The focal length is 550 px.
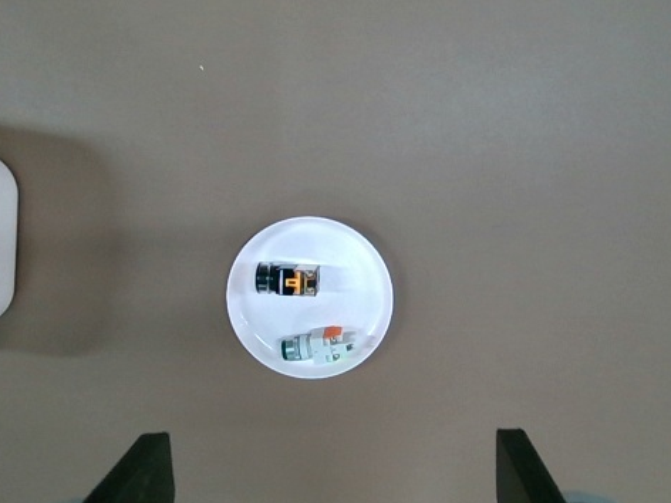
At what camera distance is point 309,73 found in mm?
589

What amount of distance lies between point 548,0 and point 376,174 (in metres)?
0.256

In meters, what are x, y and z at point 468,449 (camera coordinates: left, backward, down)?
(-0.157, -0.644, 0.234)

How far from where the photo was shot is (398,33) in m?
0.574

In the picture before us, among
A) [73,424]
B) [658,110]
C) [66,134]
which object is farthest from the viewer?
[73,424]

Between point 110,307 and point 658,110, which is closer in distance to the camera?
point 658,110

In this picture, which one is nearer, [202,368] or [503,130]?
[503,130]

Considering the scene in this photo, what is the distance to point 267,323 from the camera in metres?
0.630

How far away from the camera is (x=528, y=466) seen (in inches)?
4.88

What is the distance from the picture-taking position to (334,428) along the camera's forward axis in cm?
65.3

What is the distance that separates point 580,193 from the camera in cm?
58.5

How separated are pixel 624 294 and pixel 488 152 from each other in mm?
224

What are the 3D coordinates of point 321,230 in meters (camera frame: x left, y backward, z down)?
(0.014, -0.608, -0.023)

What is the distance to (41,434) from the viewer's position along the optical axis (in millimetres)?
682

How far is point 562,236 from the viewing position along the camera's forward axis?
1.951 feet

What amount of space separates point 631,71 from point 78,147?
606 millimetres

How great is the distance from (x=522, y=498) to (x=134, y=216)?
1.913ft

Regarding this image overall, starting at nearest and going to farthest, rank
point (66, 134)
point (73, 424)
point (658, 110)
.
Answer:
1. point (658, 110)
2. point (66, 134)
3. point (73, 424)

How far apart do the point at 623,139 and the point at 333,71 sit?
32.2 cm

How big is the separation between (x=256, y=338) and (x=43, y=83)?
0.365 metres

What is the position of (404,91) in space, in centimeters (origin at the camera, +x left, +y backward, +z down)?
(-7.4, -58.4, -17.2)

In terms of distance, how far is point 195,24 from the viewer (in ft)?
1.937
